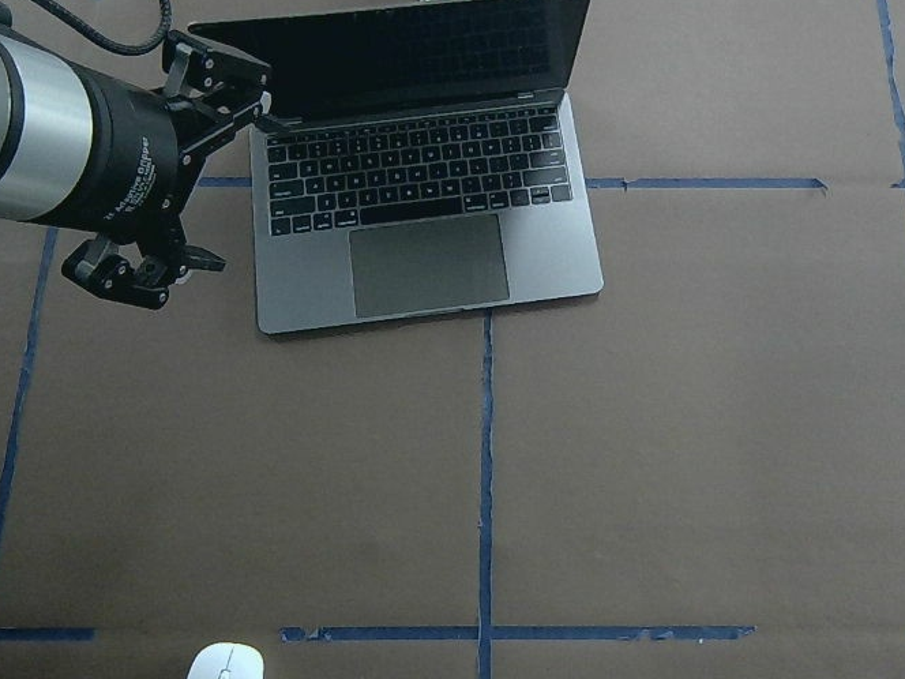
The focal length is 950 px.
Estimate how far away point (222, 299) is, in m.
0.856
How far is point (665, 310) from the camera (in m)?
0.854
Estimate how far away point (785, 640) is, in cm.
75.8
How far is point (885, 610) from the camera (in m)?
0.767
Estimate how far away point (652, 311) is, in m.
0.854
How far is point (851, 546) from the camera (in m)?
0.785
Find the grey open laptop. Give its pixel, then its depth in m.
(406, 158), 0.895 m
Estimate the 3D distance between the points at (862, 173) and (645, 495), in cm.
37.3
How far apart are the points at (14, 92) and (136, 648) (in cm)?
53.3
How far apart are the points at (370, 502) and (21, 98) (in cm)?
49.6
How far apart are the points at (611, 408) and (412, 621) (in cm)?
24.0
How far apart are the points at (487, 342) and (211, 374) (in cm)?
24.1
